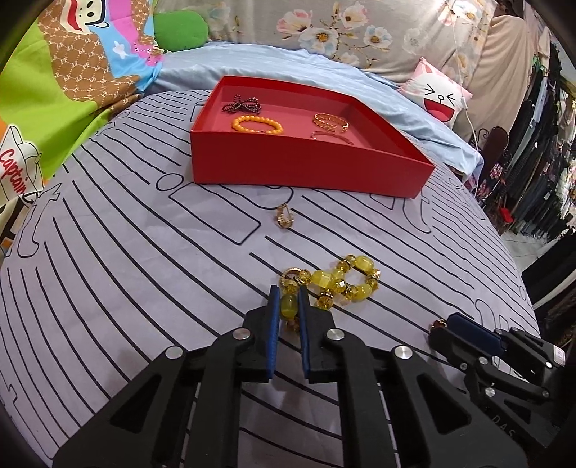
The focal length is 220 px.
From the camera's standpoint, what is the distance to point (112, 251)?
117mm

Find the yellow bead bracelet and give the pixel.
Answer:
(338, 283)

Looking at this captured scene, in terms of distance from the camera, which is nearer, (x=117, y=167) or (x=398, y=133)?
(x=117, y=167)

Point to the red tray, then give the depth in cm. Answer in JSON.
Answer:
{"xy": [310, 173], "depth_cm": 18.4}

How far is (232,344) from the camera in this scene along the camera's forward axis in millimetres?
71

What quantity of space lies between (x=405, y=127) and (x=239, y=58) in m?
0.569

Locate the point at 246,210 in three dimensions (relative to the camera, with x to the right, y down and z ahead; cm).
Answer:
(-3.2, -1.8, 16.8)

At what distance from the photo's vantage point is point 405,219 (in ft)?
0.675

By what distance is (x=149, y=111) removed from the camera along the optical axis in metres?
0.268

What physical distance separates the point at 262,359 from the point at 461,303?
0.621 ft

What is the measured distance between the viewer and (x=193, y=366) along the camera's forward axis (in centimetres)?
6.5

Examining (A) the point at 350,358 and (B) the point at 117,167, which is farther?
(B) the point at 117,167

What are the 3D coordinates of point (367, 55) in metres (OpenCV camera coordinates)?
(0.465, -1.054, 0.927)

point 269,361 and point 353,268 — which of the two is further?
point 353,268

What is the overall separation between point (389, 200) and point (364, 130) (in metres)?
0.168

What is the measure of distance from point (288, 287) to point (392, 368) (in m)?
0.080

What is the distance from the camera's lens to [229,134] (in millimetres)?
142

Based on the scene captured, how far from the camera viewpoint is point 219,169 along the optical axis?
0.542 ft

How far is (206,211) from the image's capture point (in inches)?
6.25

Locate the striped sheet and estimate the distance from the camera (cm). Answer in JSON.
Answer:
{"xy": [126, 270], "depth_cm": 11.3}
